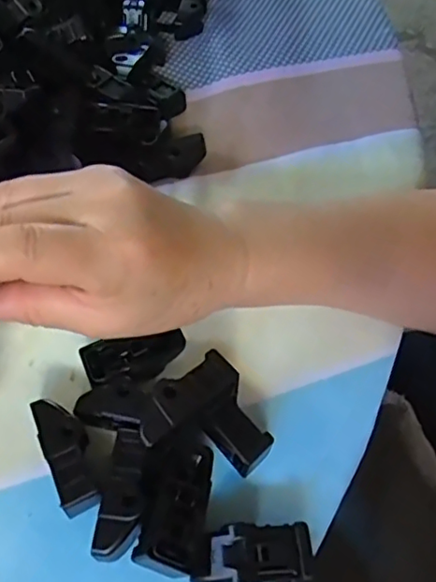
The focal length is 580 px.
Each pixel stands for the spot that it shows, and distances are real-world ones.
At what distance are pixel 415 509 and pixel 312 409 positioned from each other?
24.7 cm

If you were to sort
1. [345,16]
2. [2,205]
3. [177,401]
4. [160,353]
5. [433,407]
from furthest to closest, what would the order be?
[433,407], [345,16], [160,353], [177,401], [2,205]

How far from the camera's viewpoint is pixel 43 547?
0.257 metres

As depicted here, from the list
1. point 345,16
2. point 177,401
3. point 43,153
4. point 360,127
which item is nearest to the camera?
point 177,401

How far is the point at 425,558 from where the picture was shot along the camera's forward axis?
18.84 inches

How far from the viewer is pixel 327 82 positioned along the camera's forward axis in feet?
1.360

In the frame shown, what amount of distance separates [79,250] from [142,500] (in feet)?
0.370

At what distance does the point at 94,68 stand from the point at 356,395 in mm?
247

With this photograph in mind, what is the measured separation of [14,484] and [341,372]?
164 mm

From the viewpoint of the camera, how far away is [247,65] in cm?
42.1

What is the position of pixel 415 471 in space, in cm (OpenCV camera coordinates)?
(15.6, 14.0, 48.9)

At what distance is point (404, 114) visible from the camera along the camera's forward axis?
0.423 m

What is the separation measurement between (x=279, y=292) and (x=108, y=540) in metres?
0.124

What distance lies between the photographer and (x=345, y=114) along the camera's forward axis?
42.2cm

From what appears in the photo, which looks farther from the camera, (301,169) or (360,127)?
(360,127)

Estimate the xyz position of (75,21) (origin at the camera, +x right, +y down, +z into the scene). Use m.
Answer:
(-0.091, -0.172, 0.350)

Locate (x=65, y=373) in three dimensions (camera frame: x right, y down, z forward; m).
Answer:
(-0.076, 0.040, 0.296)

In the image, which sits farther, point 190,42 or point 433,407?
point 433,407

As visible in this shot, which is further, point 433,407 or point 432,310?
point 433,407

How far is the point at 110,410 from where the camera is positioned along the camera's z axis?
26.7 centimetres

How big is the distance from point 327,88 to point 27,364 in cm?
28.2

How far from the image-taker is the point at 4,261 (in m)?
0.186

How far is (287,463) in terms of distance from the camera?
0.282m
